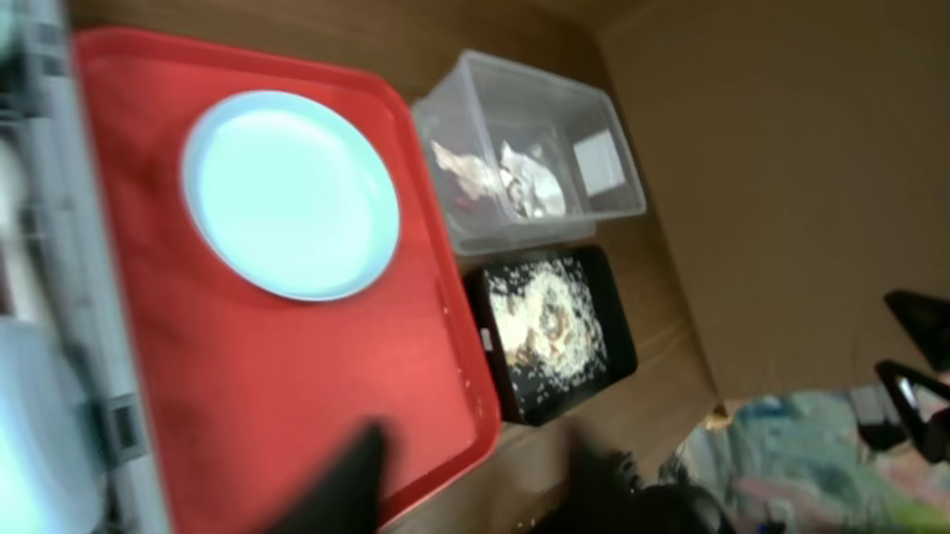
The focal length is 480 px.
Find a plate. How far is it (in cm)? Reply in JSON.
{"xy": [291, 202], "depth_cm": 39.9}
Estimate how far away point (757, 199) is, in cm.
83.8
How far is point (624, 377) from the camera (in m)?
0.658
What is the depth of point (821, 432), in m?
2.067
